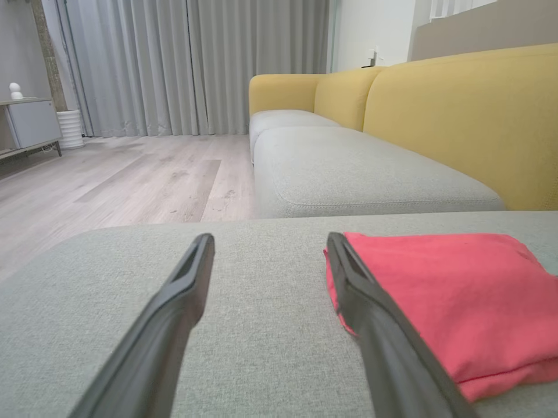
Question: Which is the more distant of point x=502, y=22 and point x=136, y=25?
Answer: point x=136, y=25

Question: For this image, determine the depth of point x=358, y=391. (in millimeters)
Answer: ~178 mm

Question: Report the depth value at point x=448, y=219. (in millimeters)
Answer: ~431 mm

Question: Find the distance between point x=477, y=69 and point x=502, y=22. (in millimeters)
Answer: ~467 mm

Question: Estimate the distance from the camera to point x=477, y=69. (in millimeters)
Answer: ~826 mm

Question: What depth would a depth sensor at the camera report for point x=393, y=204, in millimeters?
Answer: ~611 mm

